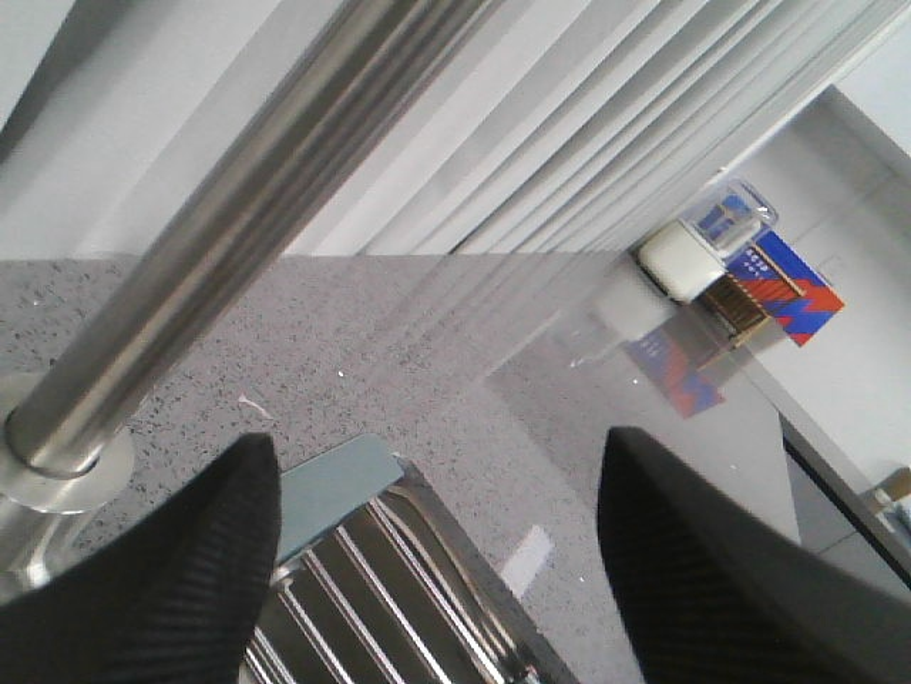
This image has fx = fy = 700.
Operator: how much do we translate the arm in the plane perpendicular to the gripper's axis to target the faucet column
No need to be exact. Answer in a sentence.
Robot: Relative to where the gripper currently aims, the faucet column lies 40 mm left and 38 mm up.
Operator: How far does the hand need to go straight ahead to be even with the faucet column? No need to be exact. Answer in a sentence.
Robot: Depth-wise, along the approach, the faucet column lies in front of the fingers by 40 mm.
